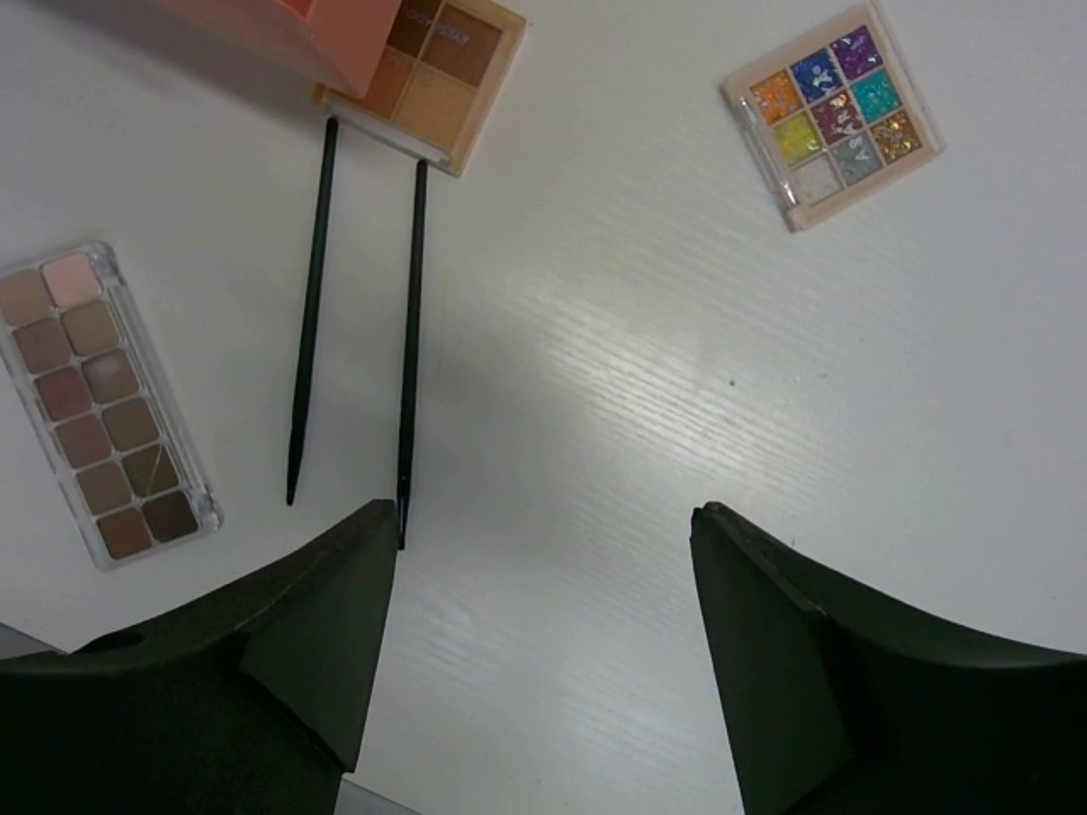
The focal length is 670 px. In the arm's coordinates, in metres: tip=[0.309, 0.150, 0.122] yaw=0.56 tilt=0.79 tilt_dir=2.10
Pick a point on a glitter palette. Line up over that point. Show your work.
Glitter palette: pixel (833, 111)
Going straight down, the gripper lands at: (535, 445)
Gap right in the picture: about 0.126 m
Gap up in the picture: about 0.141 m
Picture right, in the arm's axes = (cos(yaw), sin(yaw)) = (cos(0.56), sin(0.56)) = (0.847, 0.531)
Picture up, in the arm's axes = (-sin(yaw), cos(yaw)) = (-0.531, 0.847)
Move = gap right * picture right + gap up * picture up = 0.126 * (0.847, 0.531) + 0.141 * (-0.531, 0.847) = (0.032, 0.186) m
New position = tip + move = (0.309, 0.150) + (0.032, 0.186) = (0.341, 0.336) m
Length of the move = sqrt(0.032^2 + 0.186^2) = 0.189 m
Lined up before moving (within 0.02 m)? 0.189 >= 0.02, so no
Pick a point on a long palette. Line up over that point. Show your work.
Long palette: pixel (102, 408)
Going straight down, the gripper lands at: (535, 445)
Gap right in the picture: about -0.181 m
Gap up in the picture: about 0.017 m
Picture right, in the arm's axes = (cos(yaw), sin(yaw)) = (cos(0.56), sin(0.56)) = (0.847, 0.531)
Picture up, in the arm's axes = (-sin(yaw), cos(yaw)) = (-0.531, 0.847)
Move = gap right * picture right + gap up * picture up = -0.181 * (0.847, 0.531) + 0.017 * (-0.531, 0.847) = (-0.162, -0.082) m
New position = tip + move = (0.309, 0.150) + (-0.162, -0.082) = (0.147, 0.068) m
Length of the move = sqrt((-0.162)^2 + (-0.082)^2) = 0.182 m
Lined up before moving (within 0.02 m)? 0.182 >= 0.02, so no
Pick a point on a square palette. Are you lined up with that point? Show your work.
Square palette: pixel (433, 77)
Going straight down, the gripper lands at: (535, 445)
Gap right in the picture: about -0.040 m
Gap up in the picture: about 0.150 m
Picture right, in the arm's axes = (cos(yaw), sin(yaw)) = (cos(0.56), sin(0.56)) = (0.847, 0.531)
Picture up, in the arm's axes = (-sin(yaw), cos(yaw)) = (-0.531, 0.847)
Move = gap right * picture right + gap up * picture up = -0.040 * (0.847, 0.531) + 0.150 * (-0.531, 0.847) = (-0.114, 0.106) m
New position = tip + move = (0.309, 0.150) + (-0.114, 0.106) = (0.195, 0.256) m
Length of the move = sqrt((-0.114)^2 + 0.106^2) = 0.156 m
Lined up (within 0.02 m)? 0.156 >= 0.02, so no
